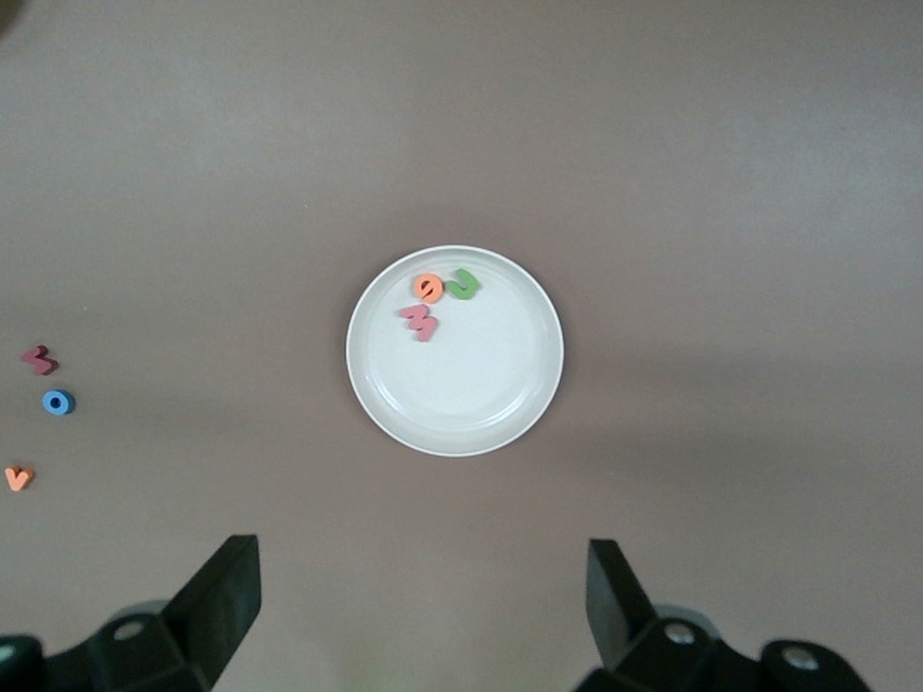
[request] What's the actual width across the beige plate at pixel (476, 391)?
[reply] 19.9 cm.
